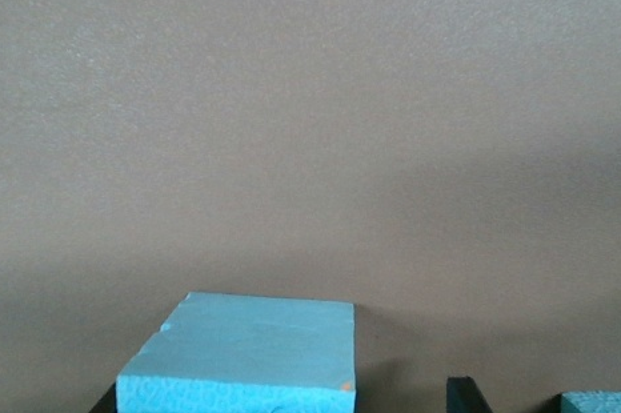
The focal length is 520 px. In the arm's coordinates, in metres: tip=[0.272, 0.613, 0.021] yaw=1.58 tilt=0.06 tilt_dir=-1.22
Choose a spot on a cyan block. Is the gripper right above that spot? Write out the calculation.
Cyan block: at (243, 411)
Where the gripper would land: (297, 386)
Offset right in the picture ≈ -0.008 m
Offset up in the picture ≈ 0.015 m (measured parallel to the ground, though from here the point appears below the landing spot)
Picture right, in the arm's axes = (cos(yaw), sin(yaw)) = (cos(1.58), sin(1.58)) = (-0.009, 1.000)
Picture up, in the arm's axes = (-sin(yaw), cos(yaw)) = (-1.000, -0.009)
Move = offset right × picture right + offset up × picture up = -0.008 × (-0.009, 1.000) + 0.015 × (-1.000, -0.009) = (-0.015, -0.008) m
Goal = tip + move = (0.272, 0.613) + (-0.015, -0.008) = (0.257, 0.605) m
Length of the move = √((-0.015)² + (-0.008)²) = 0.017 m
Lined up (within 0.02 m)? 0.017 < 0.02, so yes
